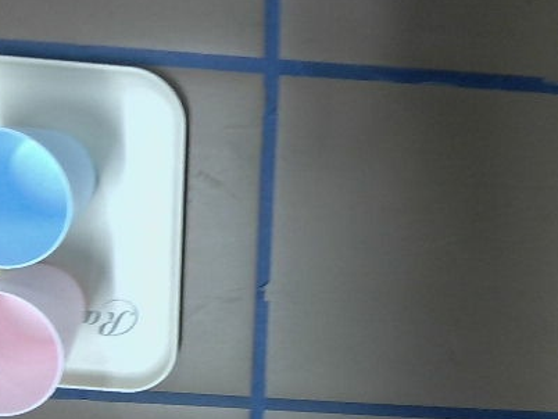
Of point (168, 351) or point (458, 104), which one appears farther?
point (168, 351)

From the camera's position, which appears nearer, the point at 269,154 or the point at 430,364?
the point at 269,154

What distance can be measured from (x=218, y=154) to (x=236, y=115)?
0.092ft

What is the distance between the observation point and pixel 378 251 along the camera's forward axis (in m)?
0.438

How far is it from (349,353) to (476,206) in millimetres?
136

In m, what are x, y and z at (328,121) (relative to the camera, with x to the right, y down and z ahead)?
(0.032, -0.057, 0.418)

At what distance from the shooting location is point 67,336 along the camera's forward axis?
388 mm

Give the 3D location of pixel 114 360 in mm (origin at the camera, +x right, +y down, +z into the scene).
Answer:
(-115, 105, 452)

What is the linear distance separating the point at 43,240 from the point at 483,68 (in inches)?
11.43

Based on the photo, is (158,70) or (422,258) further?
(422,258)

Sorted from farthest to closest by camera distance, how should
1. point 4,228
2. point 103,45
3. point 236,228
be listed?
1. point 236,228
2. point 103,45
3. point 4,228

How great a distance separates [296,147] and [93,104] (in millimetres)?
131

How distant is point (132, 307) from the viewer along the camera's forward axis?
44.3 cm

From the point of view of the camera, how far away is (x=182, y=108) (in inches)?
16.19

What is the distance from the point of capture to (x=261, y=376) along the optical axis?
0.459 metres

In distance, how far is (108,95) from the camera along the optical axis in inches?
16.11

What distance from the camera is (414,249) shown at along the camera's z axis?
43.8 centimetres

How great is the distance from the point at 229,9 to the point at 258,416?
0.929ft

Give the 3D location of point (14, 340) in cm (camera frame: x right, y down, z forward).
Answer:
(-15.7, 7.8, 38.5)

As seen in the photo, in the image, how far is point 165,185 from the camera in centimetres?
42.3

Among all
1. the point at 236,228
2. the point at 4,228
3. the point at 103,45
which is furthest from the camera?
the point at 236,228

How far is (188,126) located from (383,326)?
0.632 feet

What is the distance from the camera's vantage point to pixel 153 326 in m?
0.446
